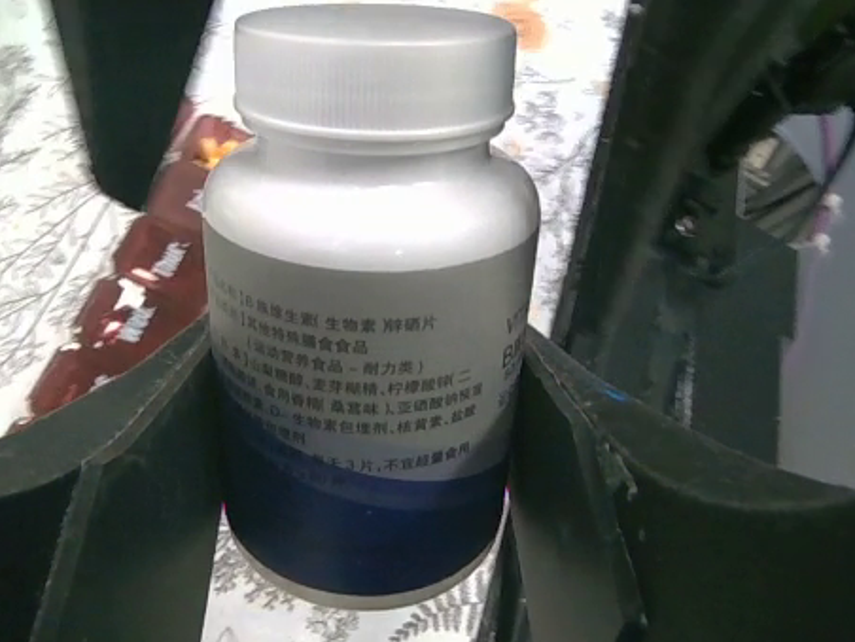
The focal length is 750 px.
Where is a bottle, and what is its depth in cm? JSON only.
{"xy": [371, 233], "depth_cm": 9.1}
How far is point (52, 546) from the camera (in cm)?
6.3
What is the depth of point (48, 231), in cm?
29.3
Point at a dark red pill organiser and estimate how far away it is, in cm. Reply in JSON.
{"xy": [152, 296], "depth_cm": 27.1}
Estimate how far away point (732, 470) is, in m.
0.072
